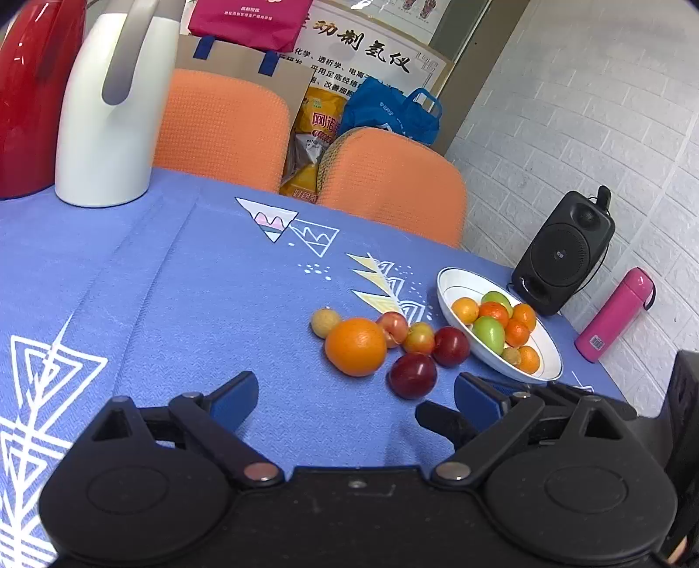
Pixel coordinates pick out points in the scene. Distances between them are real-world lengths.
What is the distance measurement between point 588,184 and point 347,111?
0.73 meters

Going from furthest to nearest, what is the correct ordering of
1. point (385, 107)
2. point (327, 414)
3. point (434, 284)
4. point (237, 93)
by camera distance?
point (385, 107), point (237, 93), point (434, 284), point (327, 414)

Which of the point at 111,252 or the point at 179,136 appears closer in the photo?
the point at 111,252

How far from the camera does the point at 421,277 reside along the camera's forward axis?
0.44 metres

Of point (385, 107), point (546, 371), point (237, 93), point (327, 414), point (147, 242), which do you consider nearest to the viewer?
point (327, 414)

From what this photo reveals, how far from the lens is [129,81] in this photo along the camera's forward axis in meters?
0.17

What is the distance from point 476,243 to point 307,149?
57.2 centimetres

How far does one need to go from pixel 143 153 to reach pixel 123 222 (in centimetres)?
8.3

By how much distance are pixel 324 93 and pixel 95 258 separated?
2.948ft

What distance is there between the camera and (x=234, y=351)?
0.21 m

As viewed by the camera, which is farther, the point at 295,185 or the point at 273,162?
the point at 295,185

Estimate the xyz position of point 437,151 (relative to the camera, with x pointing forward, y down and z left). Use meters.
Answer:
(1.085, -0.545, -0.287)

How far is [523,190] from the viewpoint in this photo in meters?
0.78

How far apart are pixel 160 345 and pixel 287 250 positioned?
0.637 feet

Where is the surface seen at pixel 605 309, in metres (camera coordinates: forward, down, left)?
(0.473, 0.017, -0.454)

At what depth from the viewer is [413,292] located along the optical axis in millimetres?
394

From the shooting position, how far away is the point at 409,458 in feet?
0.66

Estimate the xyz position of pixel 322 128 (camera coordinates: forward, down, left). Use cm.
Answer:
(86.0, -50.5, 10.8)

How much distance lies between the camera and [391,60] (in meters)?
0.84

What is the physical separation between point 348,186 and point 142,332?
0.50m

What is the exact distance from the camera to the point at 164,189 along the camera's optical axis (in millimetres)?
338

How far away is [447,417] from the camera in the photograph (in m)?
0.18

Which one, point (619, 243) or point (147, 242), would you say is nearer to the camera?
point (147, 242)
